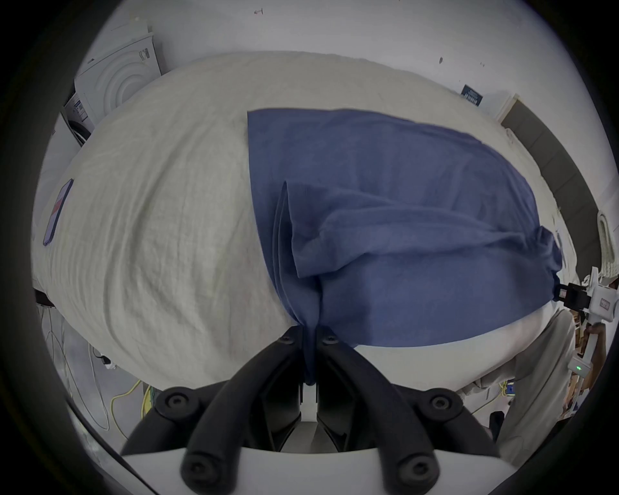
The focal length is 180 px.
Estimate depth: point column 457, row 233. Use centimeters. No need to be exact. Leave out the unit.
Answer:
15
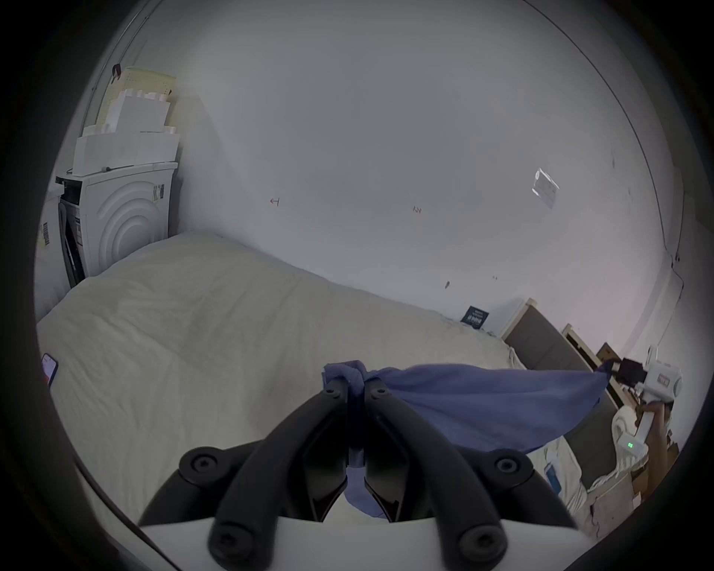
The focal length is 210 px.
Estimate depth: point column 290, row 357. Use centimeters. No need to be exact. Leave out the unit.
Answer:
53
